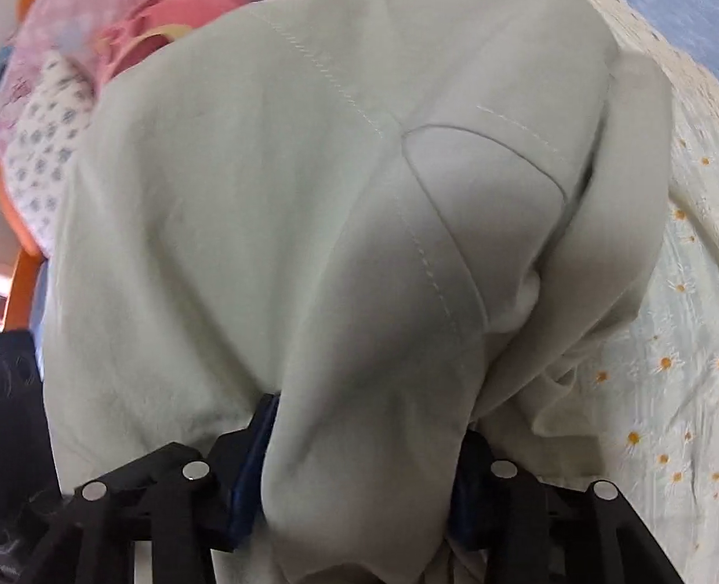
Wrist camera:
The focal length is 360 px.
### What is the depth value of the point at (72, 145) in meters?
Approx. 0.486 m.

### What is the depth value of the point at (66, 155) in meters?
Approx. 0.490 m.

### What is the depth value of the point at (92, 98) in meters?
Approx. 0.486 m.

